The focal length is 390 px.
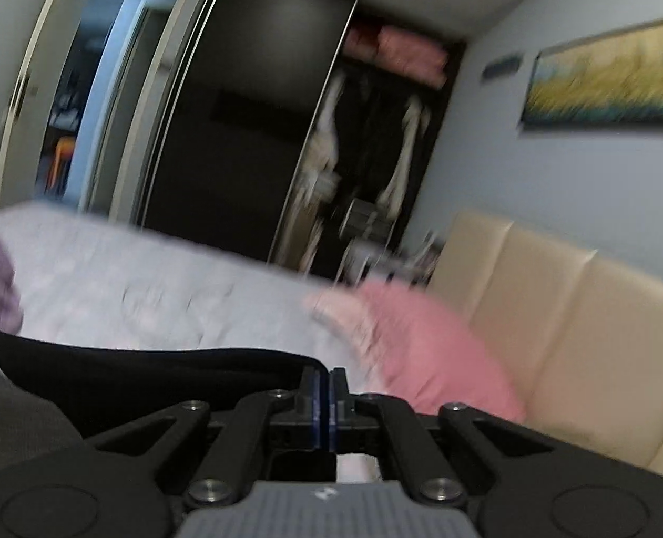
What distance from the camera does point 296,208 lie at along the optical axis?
9.186 ft

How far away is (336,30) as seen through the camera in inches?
95.83

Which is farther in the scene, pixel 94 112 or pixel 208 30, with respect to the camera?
pixel 94 112

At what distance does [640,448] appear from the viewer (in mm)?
588

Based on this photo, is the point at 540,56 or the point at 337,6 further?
the point at 337,6

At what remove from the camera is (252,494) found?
0.178 ft

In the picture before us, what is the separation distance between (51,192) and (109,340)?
12.443ft

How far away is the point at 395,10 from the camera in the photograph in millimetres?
2522

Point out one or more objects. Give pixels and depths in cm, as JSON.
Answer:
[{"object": "headboard", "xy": [570, 307], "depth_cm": 97.1}, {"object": "pink pillow", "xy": [418, 344], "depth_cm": 96.0}]

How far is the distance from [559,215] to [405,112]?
1.81 m

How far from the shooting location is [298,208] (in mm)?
2806

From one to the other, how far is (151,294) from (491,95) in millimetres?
2071

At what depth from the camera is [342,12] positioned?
2402mm

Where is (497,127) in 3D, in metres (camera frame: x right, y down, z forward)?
(0.885, -0.767, 1.891)

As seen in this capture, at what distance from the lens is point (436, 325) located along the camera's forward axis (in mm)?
1067

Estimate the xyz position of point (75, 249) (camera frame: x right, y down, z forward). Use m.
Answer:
(-0.884, -0.077, 1.159)

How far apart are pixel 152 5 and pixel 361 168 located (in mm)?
2745

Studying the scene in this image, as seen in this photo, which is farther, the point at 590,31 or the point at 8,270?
the point at 590,31
